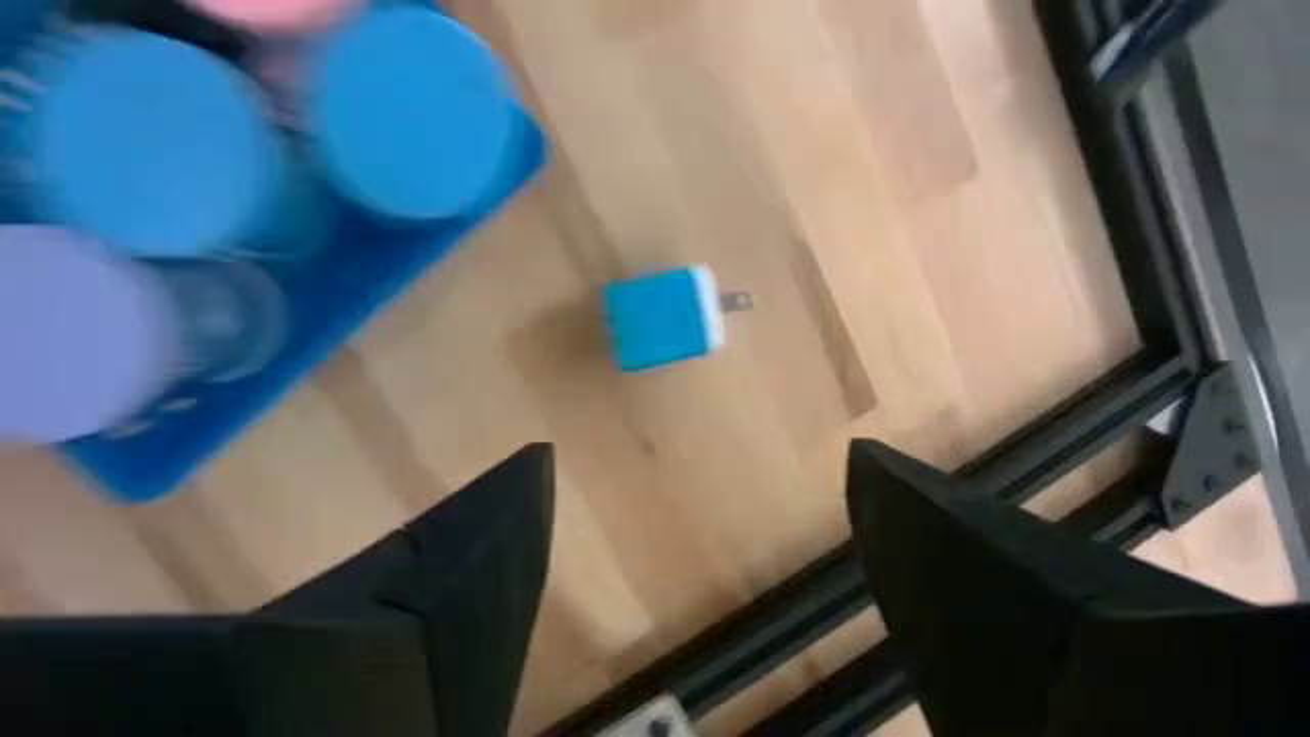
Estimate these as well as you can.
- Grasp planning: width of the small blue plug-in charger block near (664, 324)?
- approx. 1.3 inches
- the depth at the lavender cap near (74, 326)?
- approx. 5.5 inches
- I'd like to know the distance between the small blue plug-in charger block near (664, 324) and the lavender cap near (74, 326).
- approx. 6.5 inches
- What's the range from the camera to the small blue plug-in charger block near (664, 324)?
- approx. 9.7 inches
